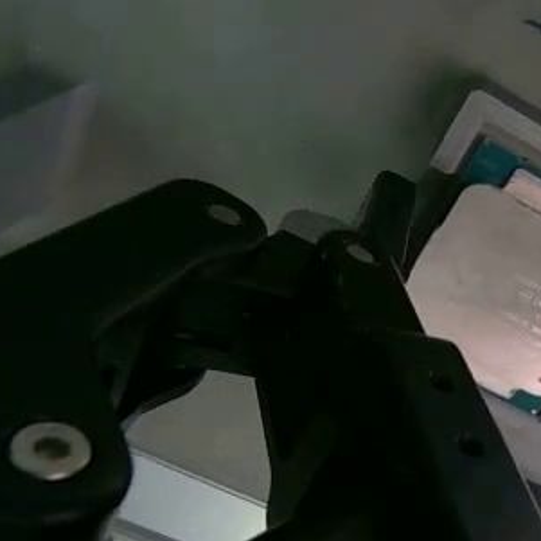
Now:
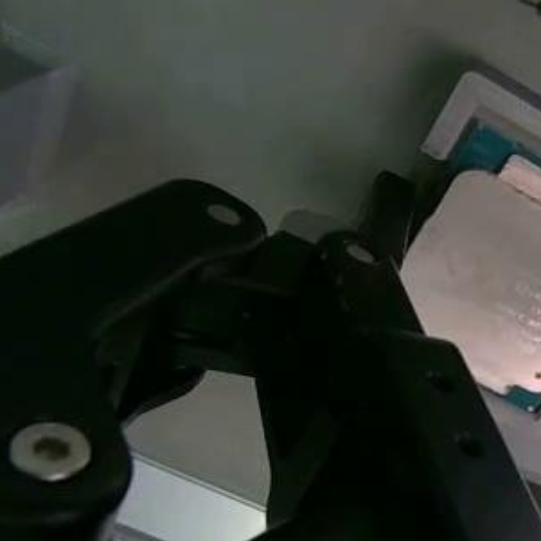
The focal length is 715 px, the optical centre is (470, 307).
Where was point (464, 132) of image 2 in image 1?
[471, 147]
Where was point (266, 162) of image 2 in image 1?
[280, 175]
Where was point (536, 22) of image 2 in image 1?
[540, 42]
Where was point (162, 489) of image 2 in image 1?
[175, 490]
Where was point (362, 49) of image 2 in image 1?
[372, 68]
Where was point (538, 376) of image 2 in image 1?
out of view
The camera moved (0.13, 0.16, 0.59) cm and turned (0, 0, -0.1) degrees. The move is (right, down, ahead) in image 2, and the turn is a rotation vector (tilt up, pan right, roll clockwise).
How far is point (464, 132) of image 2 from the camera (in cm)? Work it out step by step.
Same point in image 1: (471, 147)
Lens distortion: small
Corrected for the turn = (471, 147) rotated by (0, 0, 0.1) degrees = (471, 147)
Shift in y = 147 - 132 = 15 px
Pixels from centre = 147 - 307 = -160 px
Depth = (focal length * move down - pixels from centre * move ahead) / shift = (715 * 0.16 - (-160) * 0.59) / 15 = (114.4 - (-94.4)) / 15 = 208.8 / 15 = 13.9 cm
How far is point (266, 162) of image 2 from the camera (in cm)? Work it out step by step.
Same point in image 1: (280, 175)
Lens distortion: small
Corrected for the turn = (280, 175) rotated by (0, 0, 0.1) degrees = (280, 175)
Shift in x = 280 - 266 = 14 px
Pixels from centre = 280 - 470 = -190 px
Depth = (focal length * move right - pixels from centre * move ahead) / shift = (715 * 0.13 - (-190) * 0.59) / 14 = (92.95 - (-112.1)) / 14 = 205.05 / 14 = 14.6 cm
